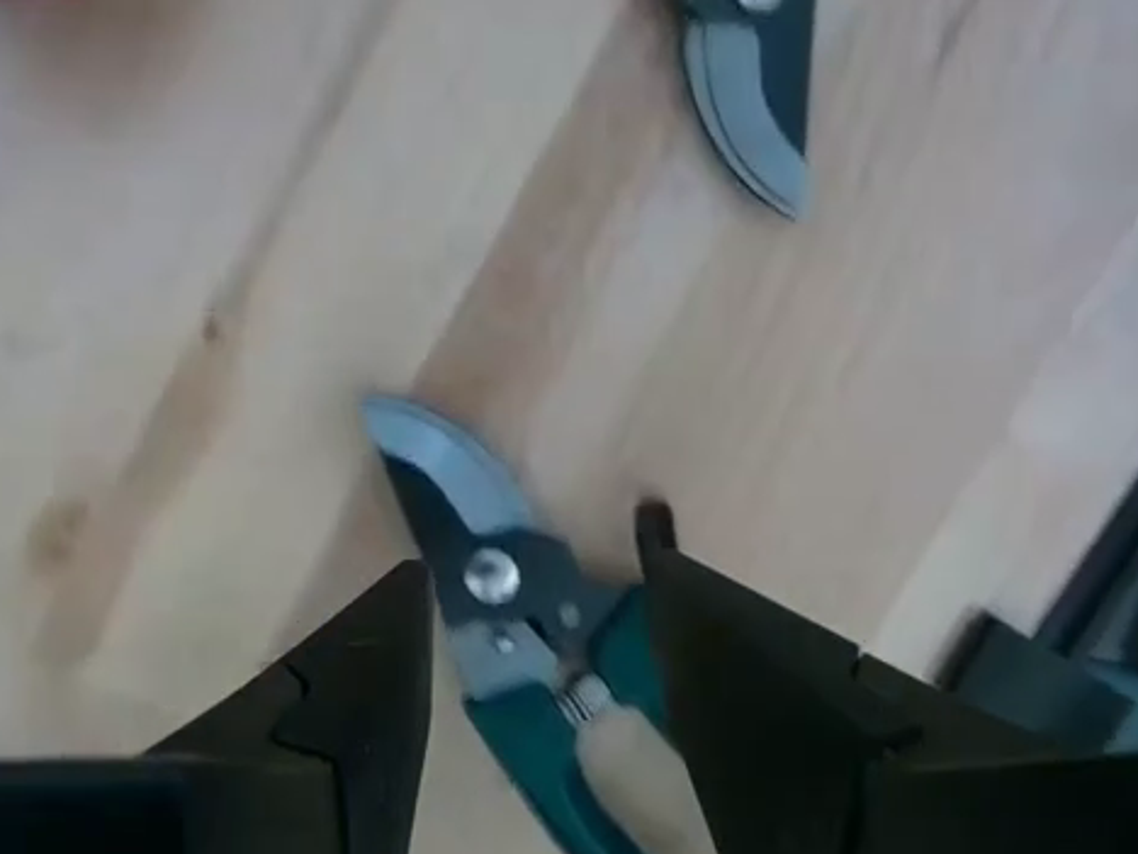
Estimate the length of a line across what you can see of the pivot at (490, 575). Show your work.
Physical span ~ 1.4 cm
Edges: (467, 564), (519, 590)
Span in the image = sqrt((519 - 467)**2 + (590 - 564)**2) = 58 px
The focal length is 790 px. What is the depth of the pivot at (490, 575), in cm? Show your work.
Depth = focal length * physical span / span in the image = 790 * 1.4 / 58 = 19.1 cm
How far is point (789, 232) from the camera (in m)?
0.19
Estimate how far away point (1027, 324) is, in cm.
20.6
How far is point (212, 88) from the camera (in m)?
0.17
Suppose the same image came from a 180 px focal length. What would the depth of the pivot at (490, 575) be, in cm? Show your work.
Depth = focal length * physical span / span in the image = 180 * 1.4 / 58 = 4.3 cm
